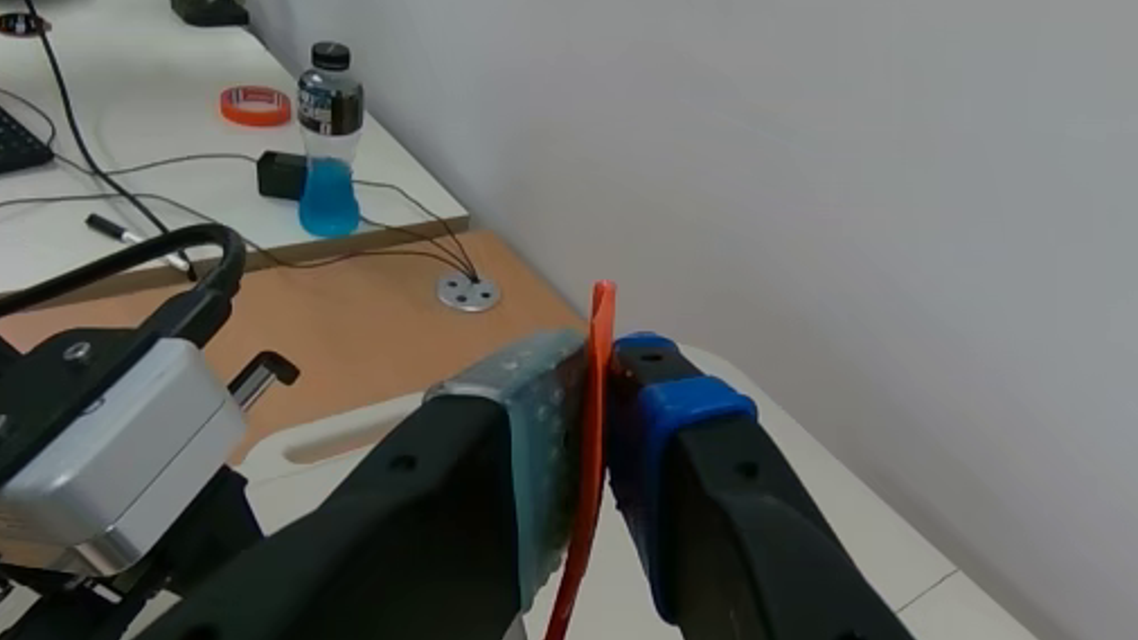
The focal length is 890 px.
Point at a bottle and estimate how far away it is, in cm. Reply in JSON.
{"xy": [330, 93], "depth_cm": 93.7}
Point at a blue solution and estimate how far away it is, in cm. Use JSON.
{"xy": [330, 215], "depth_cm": 103.5}
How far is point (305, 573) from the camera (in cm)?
7.1
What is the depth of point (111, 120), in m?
1.110
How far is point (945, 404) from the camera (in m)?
0.714
